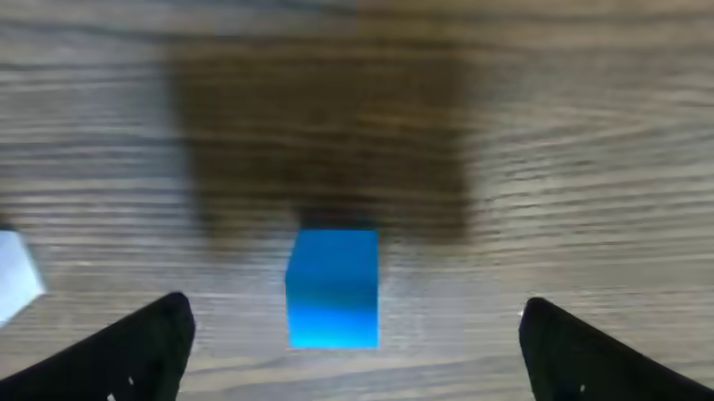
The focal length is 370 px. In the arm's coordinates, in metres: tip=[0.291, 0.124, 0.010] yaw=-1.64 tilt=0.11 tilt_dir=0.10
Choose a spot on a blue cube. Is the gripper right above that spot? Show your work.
Blue cube: at (333, 289)
Where the gripper would land: (356, 310)
Error right in the image ≈ -0.006 m
Error up in the image ≈ 0.007 m
Image right, in the arm's axes = (cos(yaw), sin(yaw)) = (cos(-1.64), sin(-1.64)) = (-0.069, -0.998)
Image up, in the arm's axes = (-sin(yaw), cos(yaw)) = (0.998, -0.069)
Move = error right × image right + error up × image up = -0.006 × (-0.069, -0.998) + 0.007 × (0.998, -0.069) = (0.007, 0.006) m
Goal = tip + move = (0.291, 0.124) + (0.007, 0.006) = (0.298, 0.130) m
Distance to move = √(0.007² + 0.006²) = 0.009 m
Lined up (within 0.02 m)? 0.009 < 0.02, so yes
